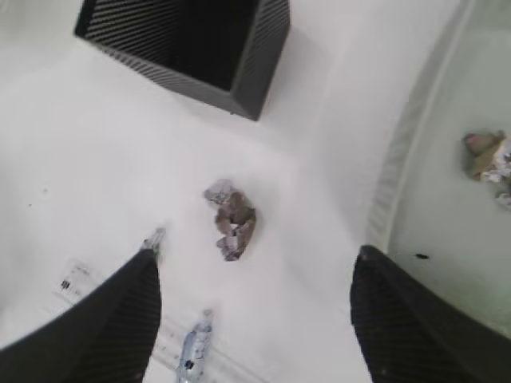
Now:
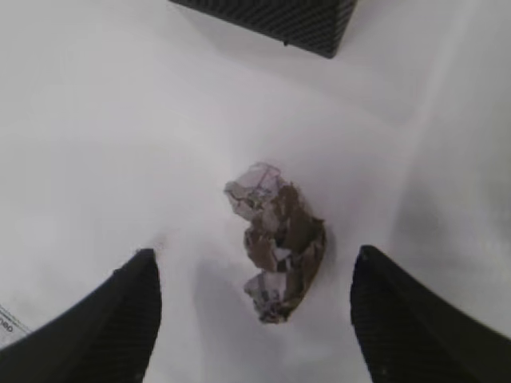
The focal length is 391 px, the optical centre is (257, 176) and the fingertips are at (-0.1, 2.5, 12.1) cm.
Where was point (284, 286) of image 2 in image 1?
[236, 243]
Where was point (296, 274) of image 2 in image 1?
[241, 236]
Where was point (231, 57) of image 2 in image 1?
[203, 121]
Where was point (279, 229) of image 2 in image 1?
[231, 214]
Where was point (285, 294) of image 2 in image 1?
[237, 246]
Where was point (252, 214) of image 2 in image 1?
[218, 207]
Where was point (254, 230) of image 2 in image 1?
[219, 215]
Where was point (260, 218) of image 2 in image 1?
[222, 209]
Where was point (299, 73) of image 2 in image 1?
[240, 130]
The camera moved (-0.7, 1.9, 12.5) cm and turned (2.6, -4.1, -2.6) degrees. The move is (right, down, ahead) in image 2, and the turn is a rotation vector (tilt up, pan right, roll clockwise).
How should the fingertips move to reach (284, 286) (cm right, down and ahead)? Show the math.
Match in image 1: (236, 243)
Lens distortion: small
Corrected for the turn = (236, 243) rotated by (-2.6, 4.1, 2.6) degrees = (260, 261)
Parallax in y = 261 − 286 = -25 px
Pixels from centre = 261 − 176 = 85 px
Depth = (focal length × move down − pixels from centre × move ahead) / parallax = (391 × 1.9 − 85 × 12.5) / (-25) = (742.9 − 1062.5) / (-25) = -319.6 / (-25) = 12.8 cm
Right of the camera = (x − centre x) × depth / focal length = (284 − 257) × 12.8 / 391 = 0.9 cm
Down from the camera = (y − centre y) × depth / focal length = (286 − 176) × 12.8 / 391 = 3.6 cm
From the fingertips = (right, down, depth) − fingertips = (0.9, 3.6, 12.8) − (-0.1, 2.5, 12.1) = (1.0, 1.1, 0.7) cm
Between the fingers? maybe
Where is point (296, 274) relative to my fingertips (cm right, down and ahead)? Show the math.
Match in image 1: (241, 236)
Lens distortion: small
Corrected for the turn = (241, 236) rotated by (-2.6, 4.1, 2.6) degrees = (266, 254)
Parallax in x = 266 − 296 = -30 px
Pixels from centre = 266 − 257 = 9 px
Depth = (focal length × move right − pixels from centre × move ahead) / parallax = (391 × (-0.7) − 9 × 12.5) / (-30) = (-273.7 − 112.5) / (-30) = -386.2 / (-30) = 12.9 cm
Right of the camera = (x − centre x) × depth / focal length = (296 − 257) × 12.9 / 391 = 1.3 cm
Down from the camera = (y − centre y) × depth / focal length = (274 − 176) × 12.9 / 391 = 3.2 cm
From the fingertips = (right, down, depth) − fingertips = (1.3, 3.2, 12.9) − (-0.1, 2.5, 12.1) = (1.4, 0.7, 0.8) cm
Between the fingers? yes
